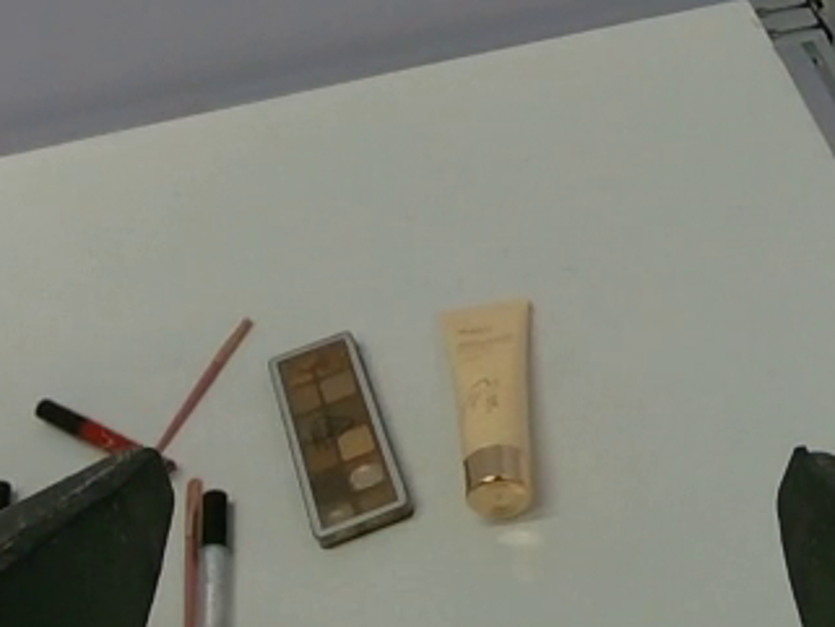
To keep the palette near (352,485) from colliding with the beige tube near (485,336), which sideways direction in the image should it not be moved, right or left? -> right
Viewed from the camera, which direction does the beige tube move if it trades places with the palette: left or right? -> left
